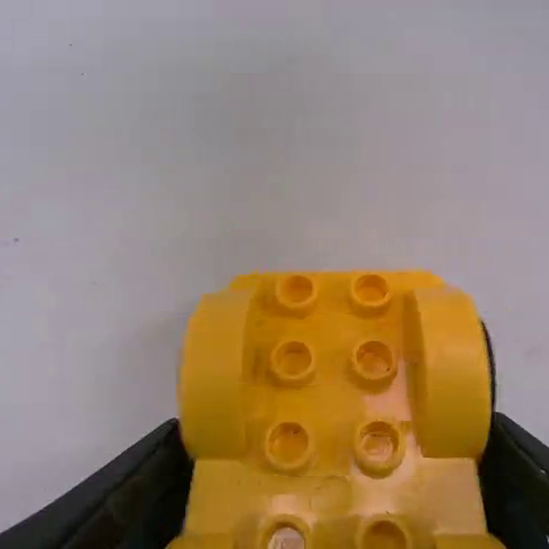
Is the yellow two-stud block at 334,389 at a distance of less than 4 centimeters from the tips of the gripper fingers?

yes

